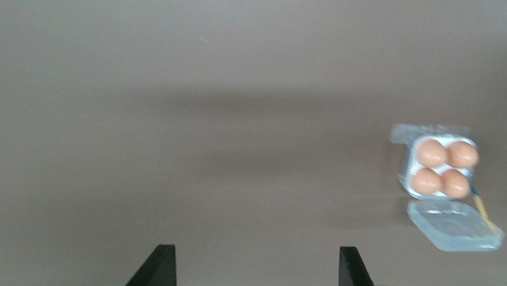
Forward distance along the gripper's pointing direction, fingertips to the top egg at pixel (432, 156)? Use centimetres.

Close to 35.7 cm.

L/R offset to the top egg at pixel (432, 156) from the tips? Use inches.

Probably 9.1 in right.

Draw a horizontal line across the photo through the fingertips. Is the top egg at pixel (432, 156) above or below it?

The top egg at pixel (432, 156) appears above the fingertips in the photo.

